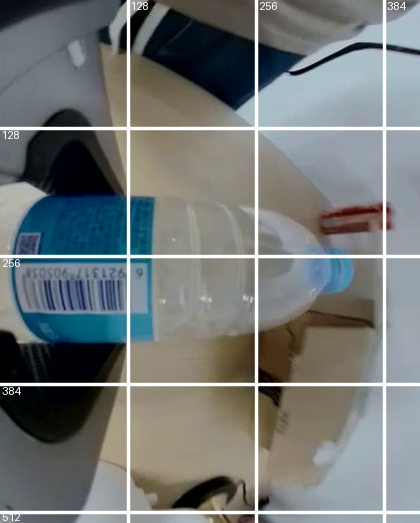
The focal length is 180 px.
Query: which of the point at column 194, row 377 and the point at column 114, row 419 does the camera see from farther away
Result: point at column 194, row 377
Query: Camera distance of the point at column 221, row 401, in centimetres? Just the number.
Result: 22.9
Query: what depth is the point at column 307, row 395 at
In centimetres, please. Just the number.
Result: 16.7
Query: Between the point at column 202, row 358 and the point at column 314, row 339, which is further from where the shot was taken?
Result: point at column 202, row 358
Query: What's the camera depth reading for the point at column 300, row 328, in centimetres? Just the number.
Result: 23.7
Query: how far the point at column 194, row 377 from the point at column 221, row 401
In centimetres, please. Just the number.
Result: 7.4
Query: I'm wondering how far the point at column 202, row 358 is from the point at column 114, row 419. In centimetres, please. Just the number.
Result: 12.3
